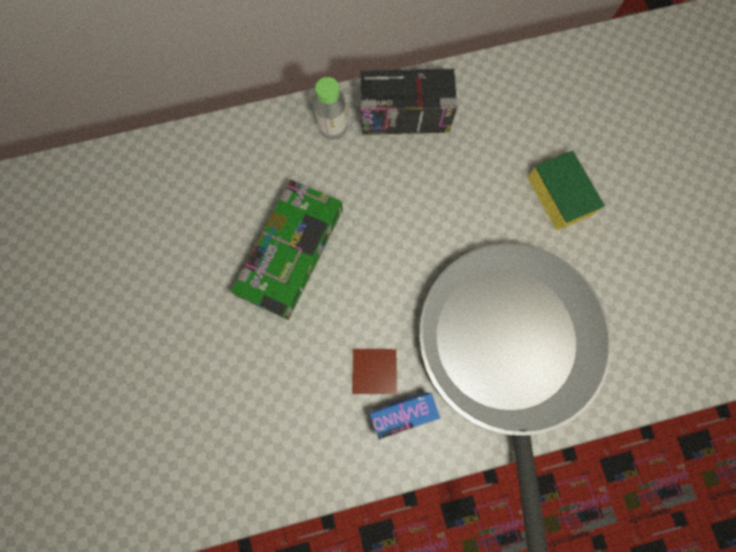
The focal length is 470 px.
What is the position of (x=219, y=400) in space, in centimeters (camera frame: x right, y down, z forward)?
(-19.6, 16.4, 61.2)

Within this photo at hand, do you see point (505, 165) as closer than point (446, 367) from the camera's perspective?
No

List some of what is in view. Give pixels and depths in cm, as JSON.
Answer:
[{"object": "tile", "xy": [374, 372], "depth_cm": 61.6}, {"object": "pan", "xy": [516, 350], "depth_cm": 62.1}, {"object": "box", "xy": [405, 415], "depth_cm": 55.7}]

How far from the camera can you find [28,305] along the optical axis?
0.64m

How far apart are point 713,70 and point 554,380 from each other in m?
0.55

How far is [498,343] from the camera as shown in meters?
0.62

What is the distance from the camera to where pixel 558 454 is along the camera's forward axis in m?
1.38

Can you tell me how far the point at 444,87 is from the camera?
638 mm

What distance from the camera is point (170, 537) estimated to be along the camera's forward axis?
576 mm

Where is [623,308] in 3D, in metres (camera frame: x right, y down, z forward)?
(0.350, 0.045, 0.637)

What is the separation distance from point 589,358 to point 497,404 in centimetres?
13.2

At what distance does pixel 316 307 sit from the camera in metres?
0.64

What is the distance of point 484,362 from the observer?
61.8cm

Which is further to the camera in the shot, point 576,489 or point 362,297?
point 576,489

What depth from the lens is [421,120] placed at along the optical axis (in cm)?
65.9

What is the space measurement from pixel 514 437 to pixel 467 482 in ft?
2.96

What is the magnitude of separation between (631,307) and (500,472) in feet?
2.96

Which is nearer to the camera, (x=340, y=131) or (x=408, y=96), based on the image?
(x=408, y=96)
